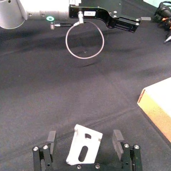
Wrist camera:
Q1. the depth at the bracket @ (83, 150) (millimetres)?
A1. The camera is 195 millimetres from the bracket @ (83, 150).

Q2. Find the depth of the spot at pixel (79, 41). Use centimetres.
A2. Looks like 37.9 centimetres.

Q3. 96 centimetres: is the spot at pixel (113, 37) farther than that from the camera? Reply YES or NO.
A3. NO

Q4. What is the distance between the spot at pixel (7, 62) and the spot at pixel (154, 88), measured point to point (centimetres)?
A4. Roughly 31.6 centimetres.

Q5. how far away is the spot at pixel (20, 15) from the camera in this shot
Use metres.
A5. About 0.249 metres.

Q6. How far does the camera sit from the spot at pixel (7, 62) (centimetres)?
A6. It's 32.1 centimetres away.

